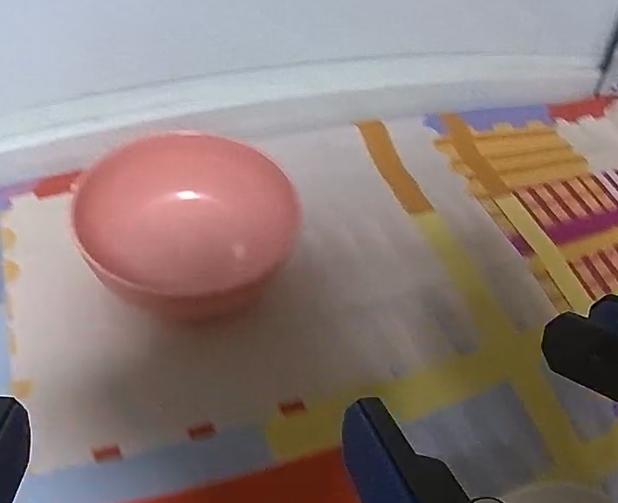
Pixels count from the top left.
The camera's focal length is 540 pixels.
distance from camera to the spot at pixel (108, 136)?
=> 34.9 cm.
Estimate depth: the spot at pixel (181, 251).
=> 32.1 cm.
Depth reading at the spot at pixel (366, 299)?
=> 33.5 cm.
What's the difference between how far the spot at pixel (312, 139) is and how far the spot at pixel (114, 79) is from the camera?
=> 7.9 cm.
